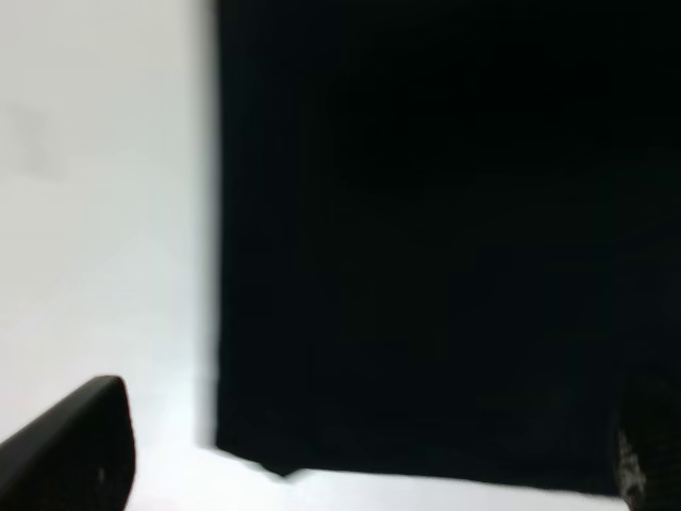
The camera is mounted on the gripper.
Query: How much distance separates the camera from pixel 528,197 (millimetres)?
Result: The camera sees pixel 528,197 at a depth of 239 millimetres.
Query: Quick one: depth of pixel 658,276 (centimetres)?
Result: Pixel 658,276 sits 24.6 centimetres from the camera.
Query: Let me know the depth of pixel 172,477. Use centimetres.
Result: Pixel 172,477 lies at roughly 29.5 centimetres from the camera.
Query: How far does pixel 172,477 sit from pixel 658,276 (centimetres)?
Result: Between pixel 658,276 and pixel 172,477, the distance is 22.2 centimetres.
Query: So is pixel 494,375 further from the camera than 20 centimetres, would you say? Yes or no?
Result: yes
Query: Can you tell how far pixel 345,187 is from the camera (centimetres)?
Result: The depth of pixel 345,187 is 23.9 centimetres.
